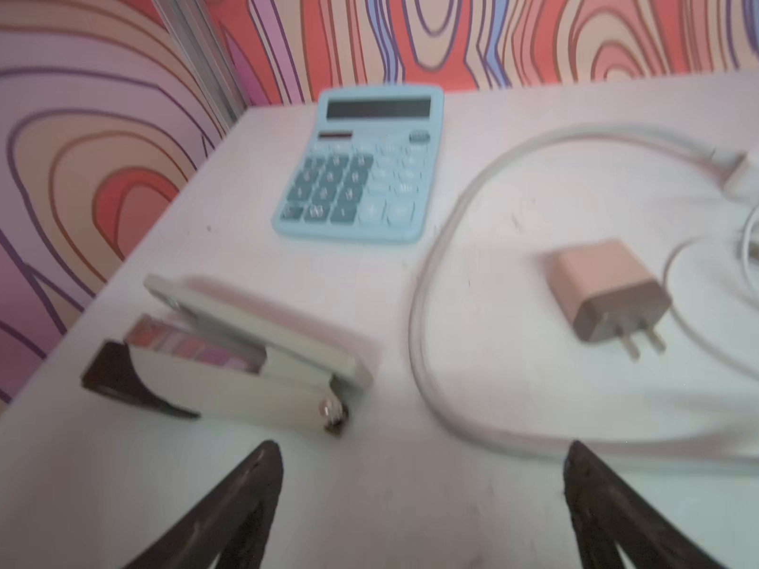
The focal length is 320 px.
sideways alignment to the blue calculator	left by 4.6 centimetres
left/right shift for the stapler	left by 8.9 centimetres
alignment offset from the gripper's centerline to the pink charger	right by 9.6 centimetres, up by 1.0 centimetres
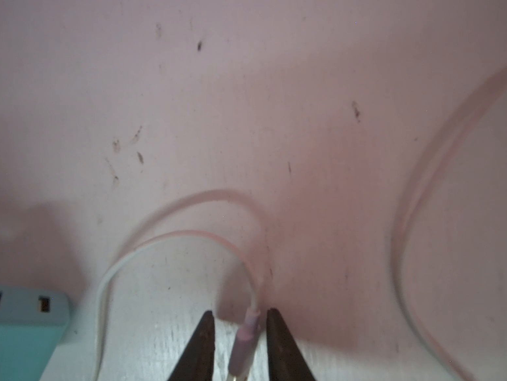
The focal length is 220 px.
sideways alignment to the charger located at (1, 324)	left by 10.3 centimetres
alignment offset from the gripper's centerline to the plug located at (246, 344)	right by 0.1 centimetres, down by 0.7 centimetres
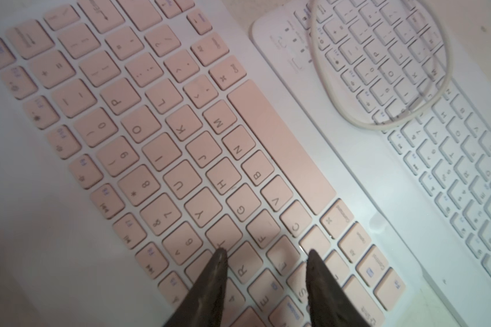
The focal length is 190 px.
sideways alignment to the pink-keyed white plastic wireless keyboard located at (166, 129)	left by 5.1 centimetres
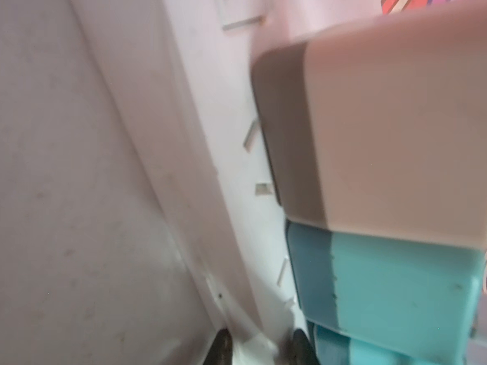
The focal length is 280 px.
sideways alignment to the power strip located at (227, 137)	left by 0.7 centimetres
